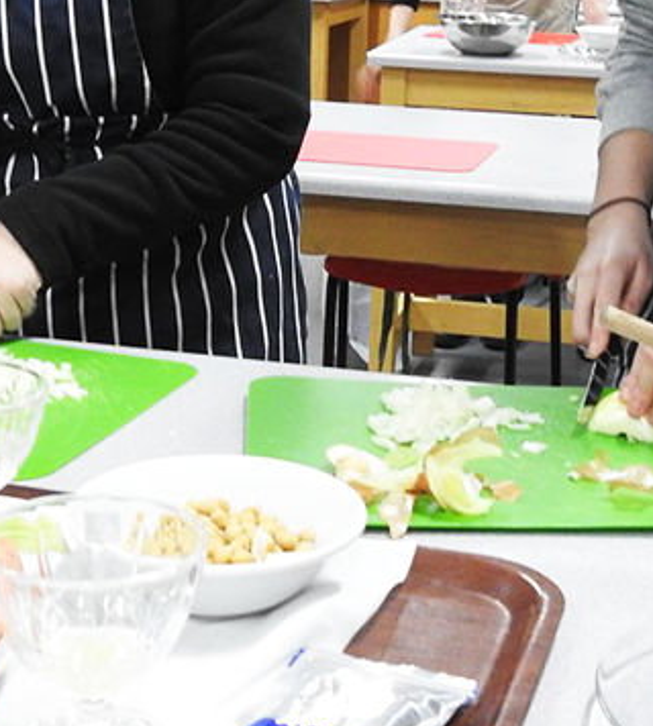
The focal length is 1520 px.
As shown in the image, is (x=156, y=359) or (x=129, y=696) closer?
(x=129, y=696)

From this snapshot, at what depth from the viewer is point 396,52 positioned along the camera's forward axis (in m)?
3.80

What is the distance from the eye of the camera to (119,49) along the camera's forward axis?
157 cm

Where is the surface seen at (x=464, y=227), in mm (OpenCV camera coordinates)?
(222, -219, 2438)

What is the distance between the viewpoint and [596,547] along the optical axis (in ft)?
3.47

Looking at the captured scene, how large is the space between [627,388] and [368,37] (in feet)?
20.1

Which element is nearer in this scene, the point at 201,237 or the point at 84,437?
the point at 84,437

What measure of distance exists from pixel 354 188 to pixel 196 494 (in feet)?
4.82

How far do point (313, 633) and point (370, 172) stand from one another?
1.67m

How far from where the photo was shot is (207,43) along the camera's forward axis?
156cm

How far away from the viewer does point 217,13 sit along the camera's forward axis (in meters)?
1.55

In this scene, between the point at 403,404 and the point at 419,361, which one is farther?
the point at 419,361

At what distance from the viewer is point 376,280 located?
9.63 feet

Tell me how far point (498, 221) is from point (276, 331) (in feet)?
2.38

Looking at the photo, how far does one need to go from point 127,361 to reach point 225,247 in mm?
294

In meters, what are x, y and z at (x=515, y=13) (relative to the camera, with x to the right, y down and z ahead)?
(0.53, -0.98, 4.21)

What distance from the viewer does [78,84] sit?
1.59 m

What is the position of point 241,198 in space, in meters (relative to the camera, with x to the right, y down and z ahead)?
(-0.09, -0.17, 1.60)

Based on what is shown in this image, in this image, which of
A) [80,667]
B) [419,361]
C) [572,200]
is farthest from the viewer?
[419,361]

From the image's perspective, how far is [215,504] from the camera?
0.97m

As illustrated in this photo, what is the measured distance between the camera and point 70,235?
149 centimetres

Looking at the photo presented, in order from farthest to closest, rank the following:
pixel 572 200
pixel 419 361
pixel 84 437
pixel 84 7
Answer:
pixel 419 361 → pixel 572 200 → pixel 84 7 → pixel 84 437

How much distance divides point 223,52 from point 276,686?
898mm
